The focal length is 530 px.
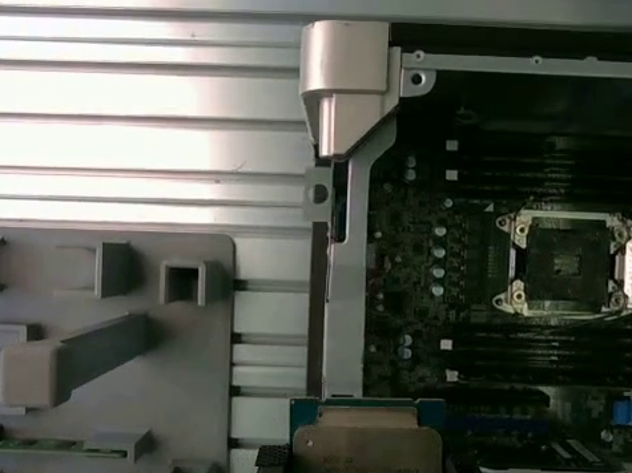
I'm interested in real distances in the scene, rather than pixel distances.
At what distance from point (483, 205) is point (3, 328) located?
0.354m

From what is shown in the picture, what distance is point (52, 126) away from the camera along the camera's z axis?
0.405 metres

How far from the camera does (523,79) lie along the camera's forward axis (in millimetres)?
230

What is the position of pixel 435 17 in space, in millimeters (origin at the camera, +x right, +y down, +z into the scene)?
(90, -163, 397)

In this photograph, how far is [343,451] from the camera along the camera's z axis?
0.147 meters

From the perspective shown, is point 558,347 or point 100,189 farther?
point 100,189

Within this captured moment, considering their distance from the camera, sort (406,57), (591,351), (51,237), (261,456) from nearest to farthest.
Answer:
(261,456), (406,57), (591,351), (51,237)

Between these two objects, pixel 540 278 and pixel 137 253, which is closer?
pixel 540 278

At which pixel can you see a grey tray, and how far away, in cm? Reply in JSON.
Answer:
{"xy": [197, 375], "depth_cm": 38.9}

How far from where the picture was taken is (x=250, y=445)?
0.391m

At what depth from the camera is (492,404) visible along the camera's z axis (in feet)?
1.188

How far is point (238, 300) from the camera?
39.5 cm

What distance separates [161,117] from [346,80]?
0.221m

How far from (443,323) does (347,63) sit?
8.28 inches

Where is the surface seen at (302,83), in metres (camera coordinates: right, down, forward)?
(-0.006, -0.067, 0.234)

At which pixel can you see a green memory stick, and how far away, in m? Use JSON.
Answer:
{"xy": [24, 443], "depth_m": 0.381}

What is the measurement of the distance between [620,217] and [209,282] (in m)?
0.290

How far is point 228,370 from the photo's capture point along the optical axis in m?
0.389

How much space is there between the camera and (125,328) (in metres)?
0.356
